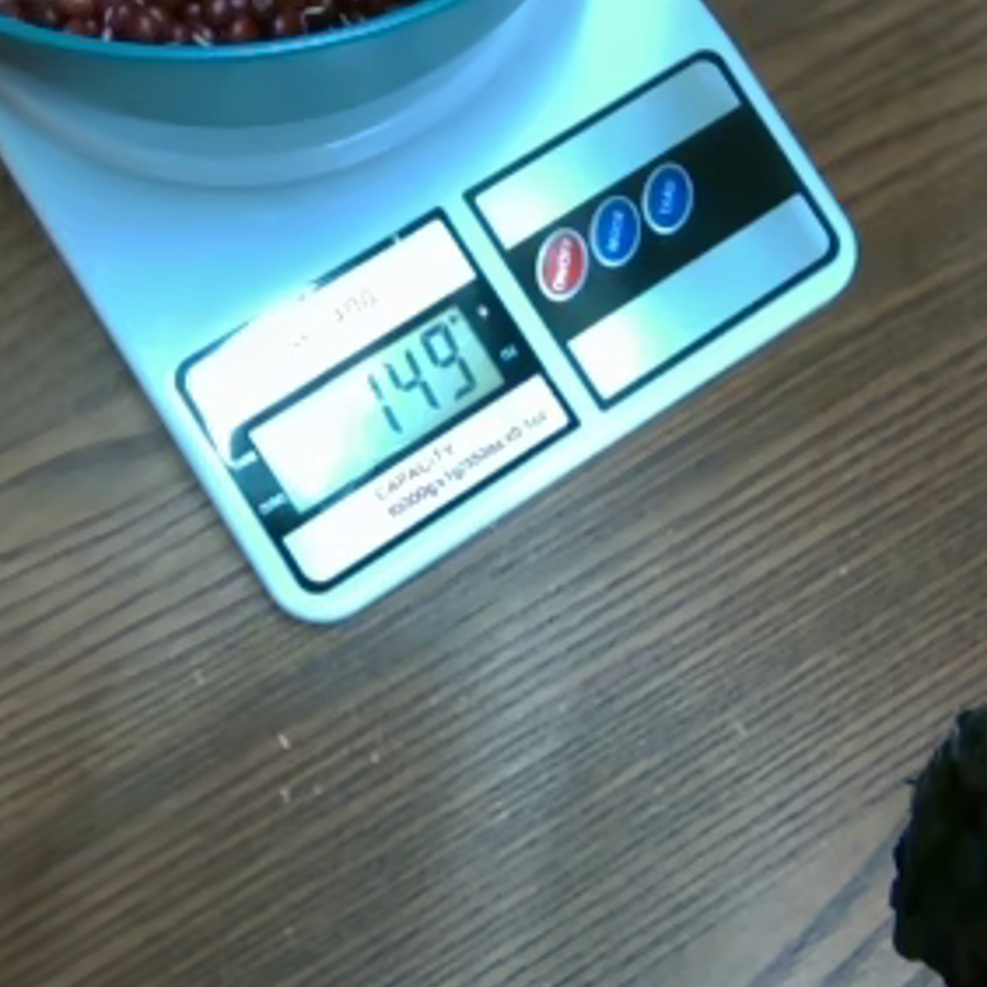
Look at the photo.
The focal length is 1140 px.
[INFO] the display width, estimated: 2.1 cm.
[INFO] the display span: 5.1 cm.
